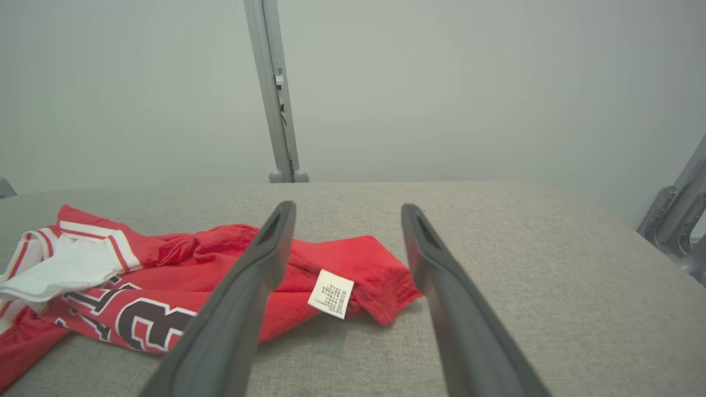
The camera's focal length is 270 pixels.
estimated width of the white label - 2.5 cm
